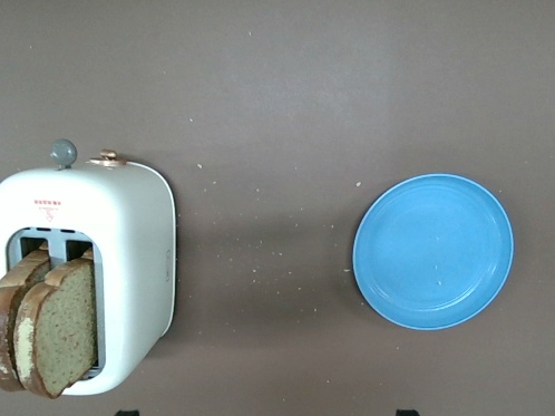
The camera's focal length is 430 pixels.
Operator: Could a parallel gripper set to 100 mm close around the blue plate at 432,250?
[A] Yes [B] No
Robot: B
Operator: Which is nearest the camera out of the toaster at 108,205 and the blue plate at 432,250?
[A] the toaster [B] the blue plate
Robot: A
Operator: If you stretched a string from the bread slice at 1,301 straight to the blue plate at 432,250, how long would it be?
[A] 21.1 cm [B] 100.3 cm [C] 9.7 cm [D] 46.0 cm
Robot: D
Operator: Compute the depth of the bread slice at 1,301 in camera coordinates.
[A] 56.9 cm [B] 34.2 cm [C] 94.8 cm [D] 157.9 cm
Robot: B
